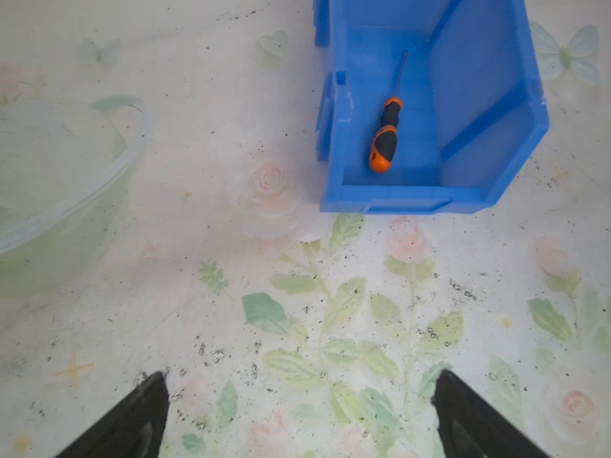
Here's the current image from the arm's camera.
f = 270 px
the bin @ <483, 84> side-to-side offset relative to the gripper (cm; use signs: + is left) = -16.7
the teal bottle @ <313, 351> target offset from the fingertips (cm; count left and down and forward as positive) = Teal bottle not visible
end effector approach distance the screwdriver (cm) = 23.6
